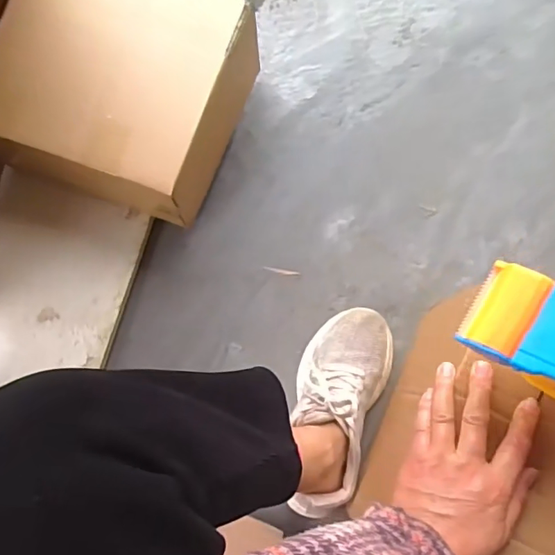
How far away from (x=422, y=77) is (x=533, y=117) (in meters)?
0.15

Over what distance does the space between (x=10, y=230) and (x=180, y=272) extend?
0.24 meters

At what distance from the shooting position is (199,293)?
0.67 m

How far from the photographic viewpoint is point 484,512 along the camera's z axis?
36.1 centimetres

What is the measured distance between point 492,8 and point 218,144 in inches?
15.89

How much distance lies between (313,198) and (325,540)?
0.46 meters

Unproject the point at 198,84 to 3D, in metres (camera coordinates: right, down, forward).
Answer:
(-0.088, -0.209, 0.577)

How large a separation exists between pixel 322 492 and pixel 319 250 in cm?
29.9

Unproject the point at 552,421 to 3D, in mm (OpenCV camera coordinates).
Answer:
(218, 115, 411)

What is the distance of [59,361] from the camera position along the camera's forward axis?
64.3 centimetres

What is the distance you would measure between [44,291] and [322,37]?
50.9 centimetres

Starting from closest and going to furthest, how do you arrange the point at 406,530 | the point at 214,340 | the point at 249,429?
the point at 406,530 < the point at 249,429 < the point at 214,340

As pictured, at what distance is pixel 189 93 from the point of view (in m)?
0.58

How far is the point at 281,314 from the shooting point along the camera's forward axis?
0.67 m

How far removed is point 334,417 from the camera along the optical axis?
535mm

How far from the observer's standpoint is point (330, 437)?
0.52 metres

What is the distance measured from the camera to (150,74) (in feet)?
1.92

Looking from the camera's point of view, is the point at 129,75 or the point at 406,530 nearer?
the point at 406,530

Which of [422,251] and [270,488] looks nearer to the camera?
[270,488]

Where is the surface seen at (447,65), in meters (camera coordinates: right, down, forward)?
(0.219, -0.274, 0.712)

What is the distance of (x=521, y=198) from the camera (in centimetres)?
67.8

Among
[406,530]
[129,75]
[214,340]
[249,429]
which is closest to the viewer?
[406,530]

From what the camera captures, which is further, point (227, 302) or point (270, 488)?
point (227, 302)
